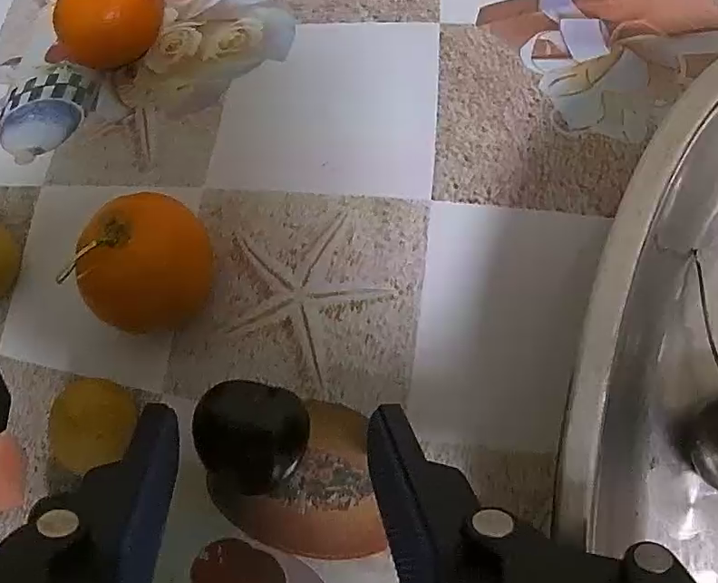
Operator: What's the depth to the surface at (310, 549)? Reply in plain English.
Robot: The camera is 126 mm from the surface at (310, 549).
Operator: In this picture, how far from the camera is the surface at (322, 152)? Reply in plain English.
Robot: The depth is 153 mm.
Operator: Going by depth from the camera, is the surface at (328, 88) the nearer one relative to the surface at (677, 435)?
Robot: no
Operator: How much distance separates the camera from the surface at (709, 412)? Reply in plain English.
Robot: It's roughly 109 mm from the lens.
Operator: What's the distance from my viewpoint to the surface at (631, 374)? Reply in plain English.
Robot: The camera is 110 mm from the surface at (631, 374).
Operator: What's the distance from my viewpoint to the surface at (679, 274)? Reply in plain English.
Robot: 121 mm or so.
